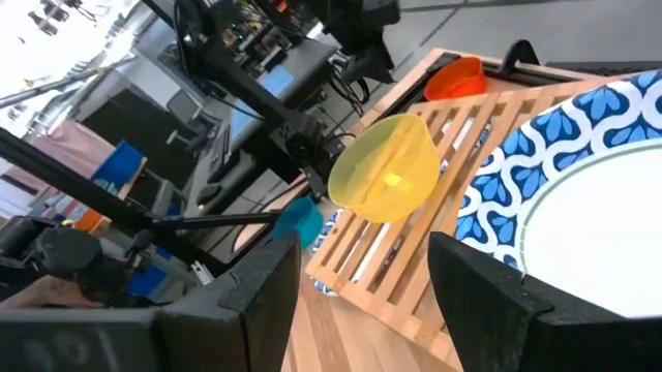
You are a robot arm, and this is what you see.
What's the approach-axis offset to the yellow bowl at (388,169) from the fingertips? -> Close to 25.5 centimetres.
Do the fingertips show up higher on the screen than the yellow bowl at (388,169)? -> No.
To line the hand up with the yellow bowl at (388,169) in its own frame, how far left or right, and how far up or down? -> It's 4.8 centimetres right and 5.5 centimetres down in the gripper's frame.
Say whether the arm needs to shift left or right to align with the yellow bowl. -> Right for the yellow bowl.
